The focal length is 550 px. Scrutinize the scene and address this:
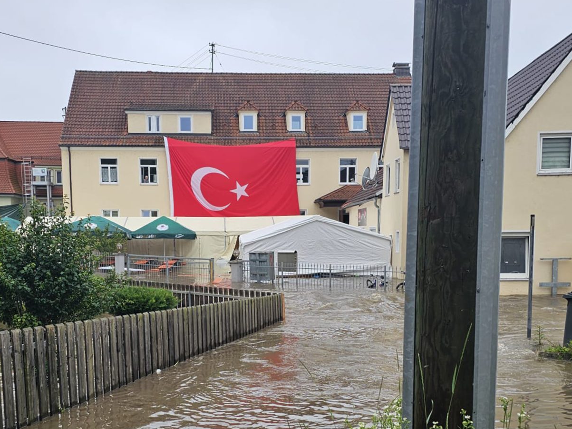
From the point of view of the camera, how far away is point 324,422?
6.05 meters

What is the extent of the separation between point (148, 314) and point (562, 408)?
18.0 ft

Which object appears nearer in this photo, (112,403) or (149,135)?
(112,403)

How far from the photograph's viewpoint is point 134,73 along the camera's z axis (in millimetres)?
38261

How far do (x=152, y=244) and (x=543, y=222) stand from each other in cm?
1941

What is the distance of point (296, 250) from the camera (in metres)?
24.2

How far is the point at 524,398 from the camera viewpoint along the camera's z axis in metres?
6.92

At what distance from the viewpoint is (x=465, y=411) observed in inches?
98.0

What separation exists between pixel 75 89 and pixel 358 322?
30150 millimetres

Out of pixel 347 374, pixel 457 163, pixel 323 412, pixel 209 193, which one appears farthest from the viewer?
pixel 209 193

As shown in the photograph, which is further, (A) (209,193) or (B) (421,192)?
(A) (209,193)

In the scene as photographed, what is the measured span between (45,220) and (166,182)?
1017 inches

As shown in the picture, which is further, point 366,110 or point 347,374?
point 366,110

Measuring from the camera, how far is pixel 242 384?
25.4 ft

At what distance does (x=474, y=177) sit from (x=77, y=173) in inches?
1349

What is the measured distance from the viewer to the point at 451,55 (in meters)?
2.38

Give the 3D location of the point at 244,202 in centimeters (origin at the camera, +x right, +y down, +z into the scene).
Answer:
(-253, -72, 3358)

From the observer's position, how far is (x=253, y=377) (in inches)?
320

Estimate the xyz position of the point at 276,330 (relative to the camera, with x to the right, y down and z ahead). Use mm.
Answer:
(-201, 2553, 12173)

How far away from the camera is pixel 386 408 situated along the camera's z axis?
3.50 meters

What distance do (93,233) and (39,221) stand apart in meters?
1.47

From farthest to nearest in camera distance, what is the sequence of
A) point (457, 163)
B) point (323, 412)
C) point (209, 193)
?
1. point (209, 193)
2. point (323, 412)
3. point (457, 163)

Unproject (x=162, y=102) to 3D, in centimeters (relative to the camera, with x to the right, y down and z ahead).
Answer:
(-829, -751, 3664)
